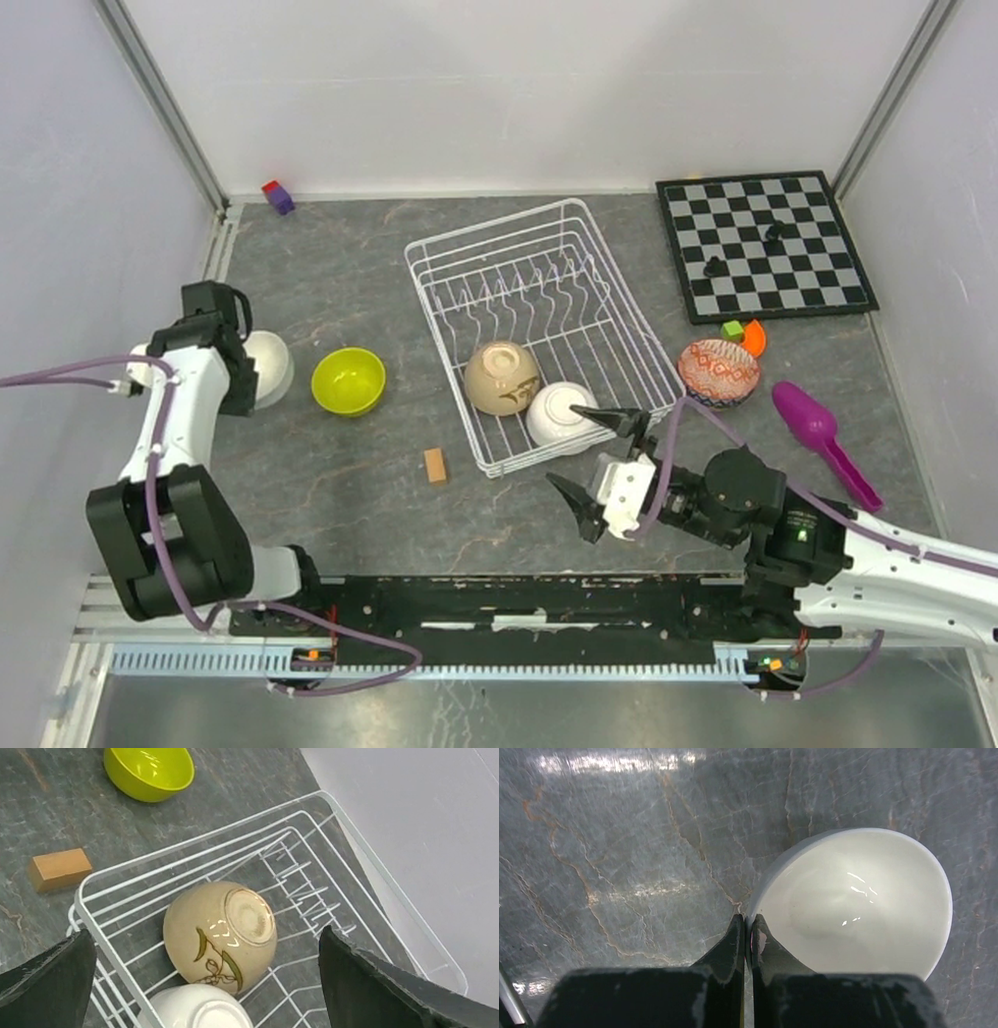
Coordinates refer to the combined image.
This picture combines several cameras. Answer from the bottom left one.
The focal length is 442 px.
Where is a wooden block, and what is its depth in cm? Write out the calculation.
Position in the image: (59, 868)
Edges: (30, 876), (91, 864)
Size in the image = √((91 - 30)² + (876 - 864)²) = 62 px
True size ≈ 5.5 cm
Distance = focal length × true size / size in the image = 442 × 5.5 / 62 = 39.2 cm
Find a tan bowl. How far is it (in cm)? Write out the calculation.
Position in the image: (220, 936)
Edges: (164, 920), (276, 949)
Size in the image = √((276 - 164)² + (949 - 920)²) = 116 px
True size ≈ 10.8 cm
Distance = focal length × true size / size in the image = 442 × 10.8 / 116 = 41.2 cm
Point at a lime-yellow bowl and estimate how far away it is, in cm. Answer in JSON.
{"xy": [148, 756], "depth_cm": 55.8}
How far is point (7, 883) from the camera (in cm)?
38.8
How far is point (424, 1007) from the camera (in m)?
0.081
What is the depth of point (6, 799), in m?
0.429
